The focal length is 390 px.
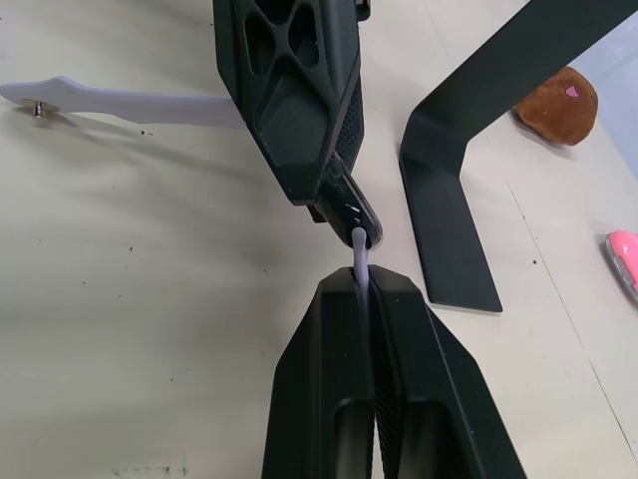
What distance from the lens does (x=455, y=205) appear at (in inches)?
9.37

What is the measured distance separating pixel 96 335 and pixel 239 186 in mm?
74

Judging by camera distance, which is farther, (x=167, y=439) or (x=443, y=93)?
(x=443, y=93)

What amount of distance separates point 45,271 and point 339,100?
89 millimetres

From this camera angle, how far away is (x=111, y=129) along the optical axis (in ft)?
0.440

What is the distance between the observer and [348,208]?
0.094 meters

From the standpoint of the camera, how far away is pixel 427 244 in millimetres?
202

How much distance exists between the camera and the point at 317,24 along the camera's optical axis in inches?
2.95

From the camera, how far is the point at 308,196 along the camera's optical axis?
0.081m

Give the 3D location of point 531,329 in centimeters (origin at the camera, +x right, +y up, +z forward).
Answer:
(12.1, -5.1, 21.8)

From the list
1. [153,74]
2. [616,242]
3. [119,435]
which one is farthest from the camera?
[616,242]

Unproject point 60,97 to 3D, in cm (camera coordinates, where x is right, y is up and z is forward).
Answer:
(-8.1, 4.5, 12.1)

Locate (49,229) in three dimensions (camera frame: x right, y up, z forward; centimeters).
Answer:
(-7.6, 0.3, 10.8)

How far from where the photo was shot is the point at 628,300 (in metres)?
0.320

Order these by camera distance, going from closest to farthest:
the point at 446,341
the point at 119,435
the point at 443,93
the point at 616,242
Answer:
the point at 446,341 < the point at 119,435 < the point at 443,93 < the point at 616,242

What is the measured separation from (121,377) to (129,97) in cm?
8.4

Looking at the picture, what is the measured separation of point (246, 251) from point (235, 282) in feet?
0.044

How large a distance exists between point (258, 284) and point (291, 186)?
0.208ft

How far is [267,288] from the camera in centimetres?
13.7

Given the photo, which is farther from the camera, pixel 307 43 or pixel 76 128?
pixel 76 128

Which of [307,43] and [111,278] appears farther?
[111,278]

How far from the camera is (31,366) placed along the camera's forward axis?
0.091 metres

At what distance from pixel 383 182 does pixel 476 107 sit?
7.7 cm
